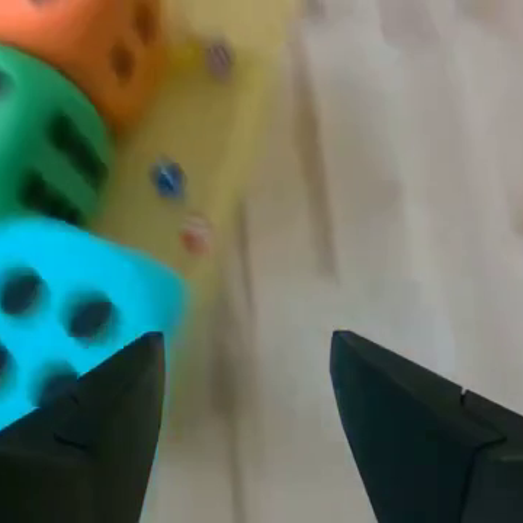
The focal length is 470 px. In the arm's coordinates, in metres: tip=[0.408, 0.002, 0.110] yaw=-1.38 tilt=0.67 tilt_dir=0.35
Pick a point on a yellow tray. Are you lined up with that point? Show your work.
Yellow tray: pixel (199, 130)
Going straight down, the gripper lands at: (262, 384)
Error right in the picture ≈ -0.031 m
Error up in the picture ≈ 0.139 m
Picture right, in the arm's axes = (cos(yaw), sin(yaw)) = (cos(-1.38), sin(-1.38)) = (0.190, -0.982)
Picture up, in the arm's axes = (-sin(yaw), cos(yaw)) = (0.982, 0.190)
Move = error right · picture right + error up · picture up = -0.031 · (0.190, -0.982) + 0.139 · (0.982, 0.190) = (0.131, 0.057) m
Goal = tip + move = (0.408, 0.002) + (0.131, 0.057) = (0.539, 0.059) m
Distance to move = √(0.131² + 0.057²) = 0.143 m
Lined up (within 0.02 m)? 0.143 ≥ 0.02, so no
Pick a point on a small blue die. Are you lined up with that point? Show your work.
Small blue die: pixel (48, 297)
Going straight down, the gripper lands at: (262, 384)
Error right in the picture ≈ -0.068 m
Error up in the picture ≈ 0.022 m
Picture right, in the arm's axes = (cos(yaw), sin(yaw)) = (cos(-1.38), sin(-1.38)) = (0.190, -0.982)
Picture up, in the arm's axes = (-sin(yaw), cos(yaw)) = (0.982, 0.190)
Move = error right · picture right + error up · picture up = -0.068 · (0.190, -0.982) + 0.022 · (0.982, 0.190) = (0.009, 0.071) m
Goal = tip + move = (0.408, 0.002) + (0.009, 0.071) = (0.417, 0.073) m
Distance to move = √(0.009² + 0.071²) = 0.072 m
Lined up (within 0.02 m)? 0.072 ≥ 0.02, so no
